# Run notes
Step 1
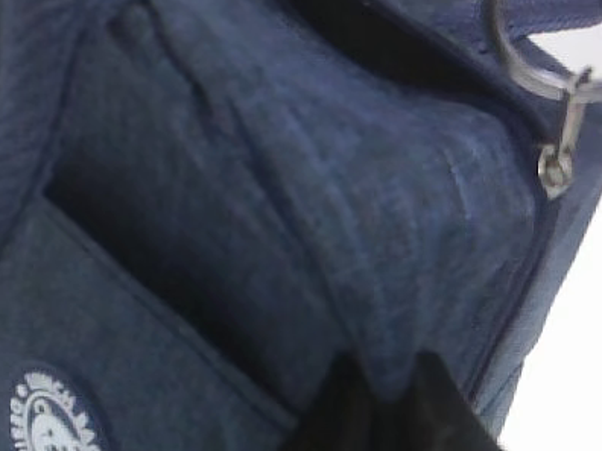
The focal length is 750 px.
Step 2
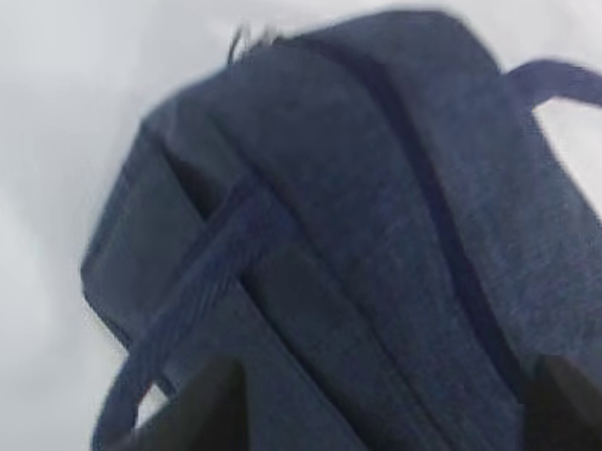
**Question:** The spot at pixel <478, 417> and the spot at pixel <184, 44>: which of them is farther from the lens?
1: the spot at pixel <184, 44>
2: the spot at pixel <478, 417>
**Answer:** 1: the spot at pixel <184, 44>

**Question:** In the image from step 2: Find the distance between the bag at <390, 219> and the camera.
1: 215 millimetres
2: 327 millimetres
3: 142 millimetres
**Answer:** 1: 215 millimetres

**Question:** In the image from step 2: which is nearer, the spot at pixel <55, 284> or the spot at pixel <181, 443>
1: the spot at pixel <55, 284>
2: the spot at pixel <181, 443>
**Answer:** 2: the spot at pixel <181, 443>

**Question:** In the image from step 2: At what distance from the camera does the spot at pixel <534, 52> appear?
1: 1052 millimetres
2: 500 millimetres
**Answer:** 2: 500 millimetres

